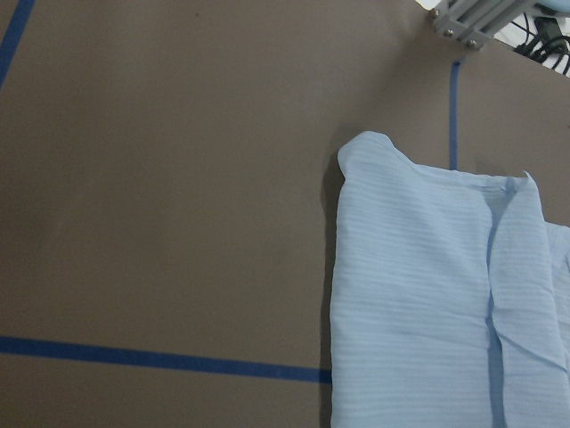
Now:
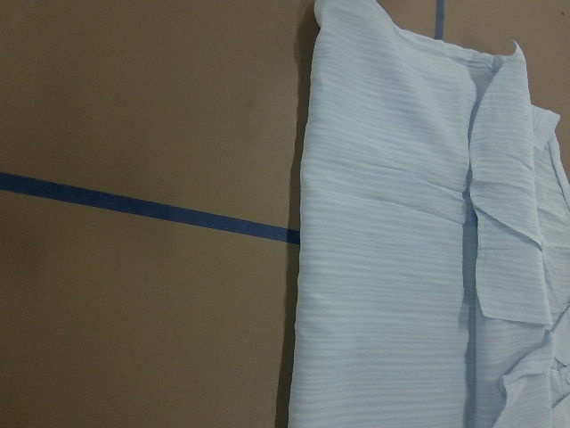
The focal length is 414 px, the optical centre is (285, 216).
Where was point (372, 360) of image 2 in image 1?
out of view
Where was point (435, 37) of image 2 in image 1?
[450, 166]
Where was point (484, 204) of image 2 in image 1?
[507, 331]
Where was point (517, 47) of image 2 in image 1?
[529, 177]
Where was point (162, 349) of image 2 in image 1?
out of view
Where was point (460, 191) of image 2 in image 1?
[483, 317]
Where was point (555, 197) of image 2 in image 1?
out of view
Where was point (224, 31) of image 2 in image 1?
[260, 188]
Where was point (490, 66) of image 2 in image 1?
[503, 188]
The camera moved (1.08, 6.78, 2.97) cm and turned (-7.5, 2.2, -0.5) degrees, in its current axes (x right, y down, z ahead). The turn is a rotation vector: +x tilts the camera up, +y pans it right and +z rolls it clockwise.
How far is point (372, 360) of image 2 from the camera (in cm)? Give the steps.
Same point in image 1: out of view, so can't triangulate
Estimated depth ≈ 31.3 cm
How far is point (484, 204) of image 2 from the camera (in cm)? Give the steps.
Same point in image 1: (507, 331)
Lens distortion: small
Corrected for the turn = (507, 331) rotated by (7.5, -2.2, 0.5) degrees = (481, 275)
Shift in y = 275 − 204 = 71 px
Pixels from centre = 275 − 216 = 59 px
Depth = (focal length × move down − pixels from centre × move ahead) / shift = (414 × 6.78 − 59 × 2.97) / 71 = (2806.92 − 175.23) / 71 = 2631.69 / 71 = 37.1 cm
